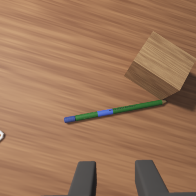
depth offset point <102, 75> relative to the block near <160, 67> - 4 centimetres
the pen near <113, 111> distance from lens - 21 centimetres
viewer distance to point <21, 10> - 24 centimetres
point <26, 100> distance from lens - 21 centimetres
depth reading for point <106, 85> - 22 centimetres
